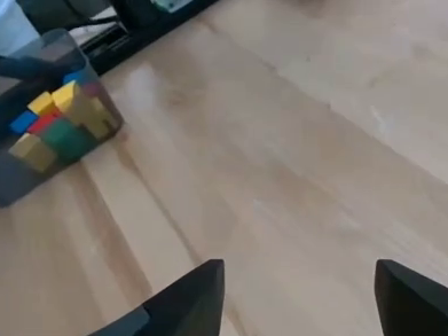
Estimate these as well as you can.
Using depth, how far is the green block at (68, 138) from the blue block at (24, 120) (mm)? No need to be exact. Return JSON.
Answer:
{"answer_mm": 80}
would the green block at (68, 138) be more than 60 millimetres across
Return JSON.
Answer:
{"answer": false}
